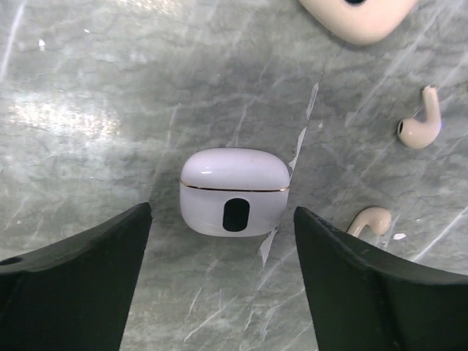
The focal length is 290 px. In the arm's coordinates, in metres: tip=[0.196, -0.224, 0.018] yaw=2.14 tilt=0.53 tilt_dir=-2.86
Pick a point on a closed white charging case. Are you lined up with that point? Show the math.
Closed white charging case: pixel (234, 191)
Going straight down, the gripper lands at: (221, 211)
Error right in the picture ≈ 0.005 m
Error up in the picture ≈ 0.017 m
Picture right, in the arm's axes = (cos(yaw), sin(yaw)) = (cos(2.14), sin(2.14)) = (-0.539, 0.842)
Picture up, in the arm's axes = (-sin(yaw), cos(yaw)) = (-0.842, -0.539)
Move = error right × picture right + error up × picture up = 0.005 × (-0.539, 0.842) + 0.017 × (-0.842, -0.539) = (-0.017, -0.005) m
Target = tip + move = (0.196, -0.224) + (-0.017, -0.005) = (0.179, -0.229) m
Length of the move = √((-0.017)² + (-0.005)²) = 0.018 m
Lined up (within 0.02 m)? 0.018 < 0.02, so yes
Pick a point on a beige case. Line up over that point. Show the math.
Beige case: pixel (359, 14)
Going straight down, the gripper lands at: (221, 211)
Error right in the picture ≈ 0.053 m
Error up in the picture ≈ 0.090 m
Picture right, in the arm's axes = (cos(yaw), sin(yaw)) = (cos(2.14), sin(2.14)) = (-0.539, 0.842)
Picture up, in the arm's axes = (-sin(yaw), cos(yaw)) = (-0.842, -0.539)
Move = error right × picture right + error up × picture up = 0.053 × (-0.539, 0.842) + 0.090 × (-0.842, -0.539) = (-0.104, -0.004) m
Target = tip + move = (0.196, -0.224) + (-0.104, -0.004) = (0.092, -0.228) m
Length of the move = √((-0.104)² + (-0.004)²) = 0.104 m
Lined up before moving (within 0.02 m)? 0.104 ≥ 0.02, so no
